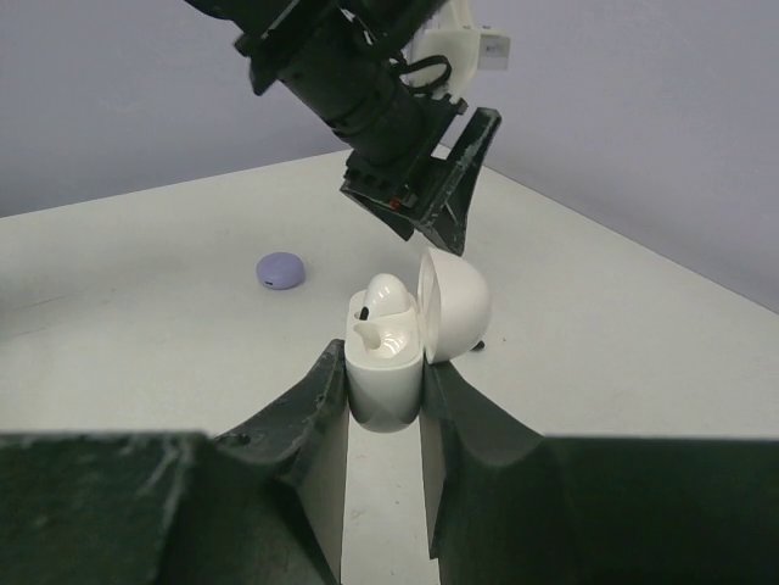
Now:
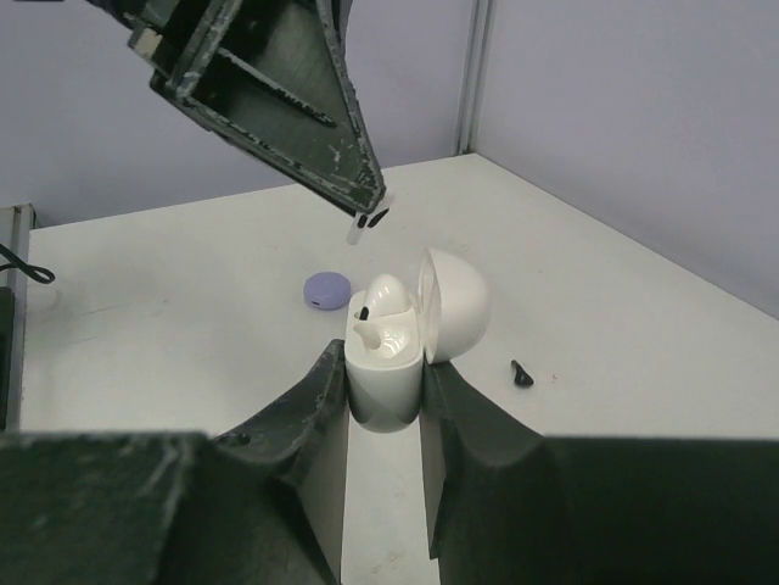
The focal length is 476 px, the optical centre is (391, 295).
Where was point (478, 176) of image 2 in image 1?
hidden
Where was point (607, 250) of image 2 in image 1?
[552, 221]
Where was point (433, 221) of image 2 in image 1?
hidden
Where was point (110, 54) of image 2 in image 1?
[35, 36]
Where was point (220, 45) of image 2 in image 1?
moved
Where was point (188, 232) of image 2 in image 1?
[134, 220]
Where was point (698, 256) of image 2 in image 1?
[634, 223]
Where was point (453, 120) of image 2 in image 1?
hidden
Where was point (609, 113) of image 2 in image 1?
[548, 90]
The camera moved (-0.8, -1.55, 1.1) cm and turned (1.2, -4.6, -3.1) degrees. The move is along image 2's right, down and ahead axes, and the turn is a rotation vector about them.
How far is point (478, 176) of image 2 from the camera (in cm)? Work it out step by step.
In image 1: hidden, so can't triangulate
Depth ≈ 79.2 cm
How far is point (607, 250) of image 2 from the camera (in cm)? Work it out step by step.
In image 1: (552, 221)
Lens distortion: small
With the camera's turn undone = (552, 221) rotated by (-1.2, 4.6, 3.1) degrees = (599, 239)
Disparity in y = 239 - 250 = -11 px
Pixels from centre = 239 - 295 = -56 px
Depth = (focal length * move down - pixels from centre * move ahead) / disparity = (476 * (-1.55) - (-56) * 1.1) / (-11) = (-737.8 - (-61.6)) / (-11) = -676.2 / (-11) = 61.5 cm
